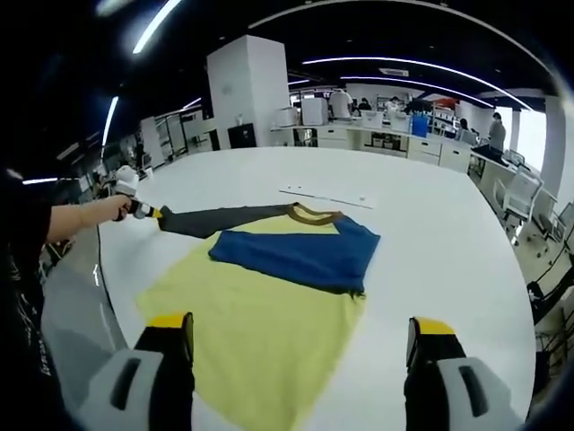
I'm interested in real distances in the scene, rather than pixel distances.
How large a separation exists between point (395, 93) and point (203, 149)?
6526 millimetres

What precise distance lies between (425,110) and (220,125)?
17.468 feet

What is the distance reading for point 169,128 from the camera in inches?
174.65

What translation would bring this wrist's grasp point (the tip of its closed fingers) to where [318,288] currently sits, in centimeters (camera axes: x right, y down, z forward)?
(2.1, 3.3, 14.8)

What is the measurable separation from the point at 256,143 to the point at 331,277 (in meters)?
2.818

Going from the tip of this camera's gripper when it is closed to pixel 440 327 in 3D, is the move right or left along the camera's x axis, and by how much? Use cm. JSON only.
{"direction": "right", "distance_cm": 6.8}

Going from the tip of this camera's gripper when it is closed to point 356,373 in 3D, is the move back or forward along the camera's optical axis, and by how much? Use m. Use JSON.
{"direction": "forward", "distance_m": 0.037}

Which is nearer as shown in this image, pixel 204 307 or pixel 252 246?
pixel 204 307

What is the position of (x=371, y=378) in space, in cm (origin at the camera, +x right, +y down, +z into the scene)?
(8.5, 17.0, 15.6)

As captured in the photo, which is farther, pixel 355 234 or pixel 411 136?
pixel 411 136

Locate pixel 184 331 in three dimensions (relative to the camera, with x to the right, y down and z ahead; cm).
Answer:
(-5.8, 5.2, 7.4)

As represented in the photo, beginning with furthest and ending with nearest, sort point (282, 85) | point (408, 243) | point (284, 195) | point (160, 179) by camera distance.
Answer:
point (282, 85)
point (160, 179)
point (284, 195)
point (408, 243)

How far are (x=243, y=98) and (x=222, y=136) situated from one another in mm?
819

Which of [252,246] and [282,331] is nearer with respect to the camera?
[282,331]

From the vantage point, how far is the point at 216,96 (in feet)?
8.001

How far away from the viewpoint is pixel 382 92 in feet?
14.980

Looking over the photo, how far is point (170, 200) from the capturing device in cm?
64.9

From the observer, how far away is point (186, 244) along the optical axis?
0.397 meters

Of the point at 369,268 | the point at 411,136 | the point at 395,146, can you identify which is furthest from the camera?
the point at 395,146

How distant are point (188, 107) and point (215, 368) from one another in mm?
7030

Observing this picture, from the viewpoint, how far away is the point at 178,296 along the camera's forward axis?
0.273 m

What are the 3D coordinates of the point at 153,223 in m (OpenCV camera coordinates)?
(-0.489, -0.024, 0.510)

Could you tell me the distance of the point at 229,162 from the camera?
1.013 meters

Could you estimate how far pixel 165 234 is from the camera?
0.442m

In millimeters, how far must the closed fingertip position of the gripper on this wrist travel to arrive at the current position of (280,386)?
130

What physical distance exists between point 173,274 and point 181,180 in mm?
775

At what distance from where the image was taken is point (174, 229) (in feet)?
1.498
